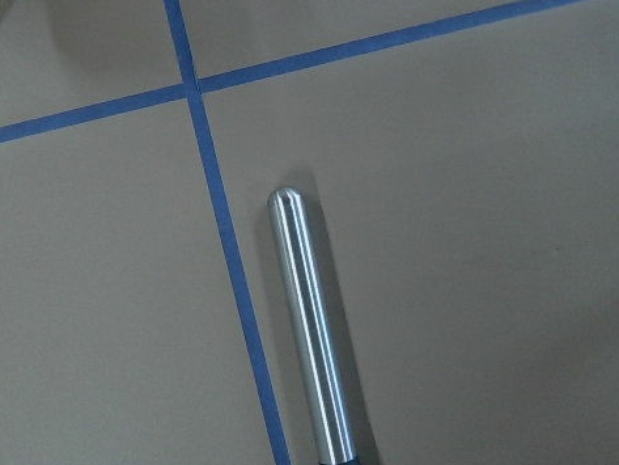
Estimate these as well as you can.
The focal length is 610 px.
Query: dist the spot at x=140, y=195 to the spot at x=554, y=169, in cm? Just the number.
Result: 27.0
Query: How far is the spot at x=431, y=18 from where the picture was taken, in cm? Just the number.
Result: 40.1
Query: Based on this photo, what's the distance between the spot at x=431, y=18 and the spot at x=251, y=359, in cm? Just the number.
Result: 25.1
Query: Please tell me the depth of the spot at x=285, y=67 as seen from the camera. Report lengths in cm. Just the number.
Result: 39.5
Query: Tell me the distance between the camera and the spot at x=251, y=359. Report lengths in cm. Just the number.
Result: 39.8
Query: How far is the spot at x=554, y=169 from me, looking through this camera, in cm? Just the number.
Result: 40.8
